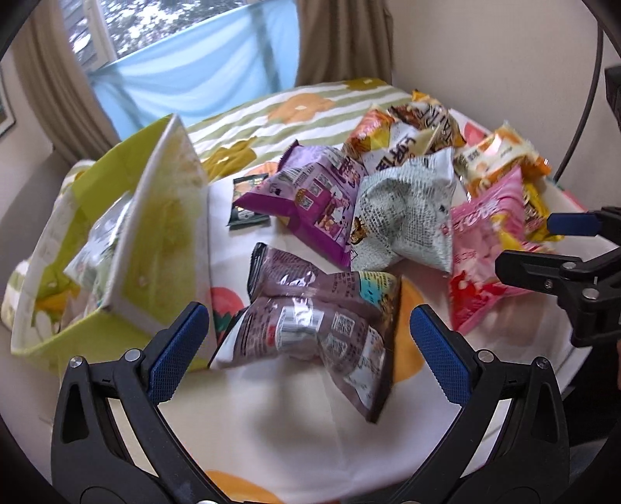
How much distance separates the camera from the small dark packet, in mm? Format: JSON
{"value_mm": 268}
Tell me the distance from the camera to the green cardboard box at [155, 248]. [mm] Format: JSON
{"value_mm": 135}
Give the pixel coordinates of a purple bag. Format: JSON
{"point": [311, 194]}
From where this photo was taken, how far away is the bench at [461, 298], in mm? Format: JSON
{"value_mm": null}
